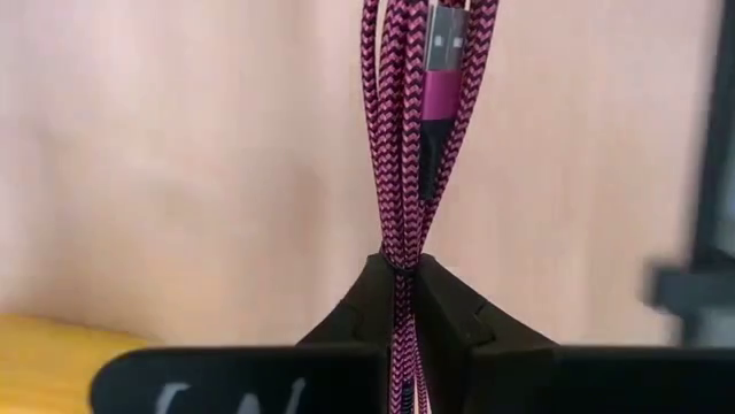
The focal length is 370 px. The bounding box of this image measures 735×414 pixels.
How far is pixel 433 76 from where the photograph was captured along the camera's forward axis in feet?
0.266

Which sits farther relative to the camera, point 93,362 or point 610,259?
point 610,259

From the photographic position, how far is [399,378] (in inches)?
3.78

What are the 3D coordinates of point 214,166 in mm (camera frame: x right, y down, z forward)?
(-74, -21, 176)

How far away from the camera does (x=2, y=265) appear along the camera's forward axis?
17.6cm

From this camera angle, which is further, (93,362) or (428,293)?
(93,362)

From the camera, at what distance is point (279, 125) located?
0.574ft

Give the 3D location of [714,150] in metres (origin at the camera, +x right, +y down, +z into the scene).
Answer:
(0.184, -0.032, 0.197)

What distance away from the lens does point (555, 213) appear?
0.196 metres

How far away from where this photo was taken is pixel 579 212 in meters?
0.197

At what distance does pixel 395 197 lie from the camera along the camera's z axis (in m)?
0.089

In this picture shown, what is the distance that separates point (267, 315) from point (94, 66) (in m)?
0.140

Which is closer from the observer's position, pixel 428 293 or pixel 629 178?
pixel 428 293

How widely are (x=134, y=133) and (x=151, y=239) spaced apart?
0.050 m

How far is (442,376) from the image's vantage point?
7.4cm

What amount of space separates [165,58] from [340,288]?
135 mm

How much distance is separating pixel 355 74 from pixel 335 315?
133 millimetres
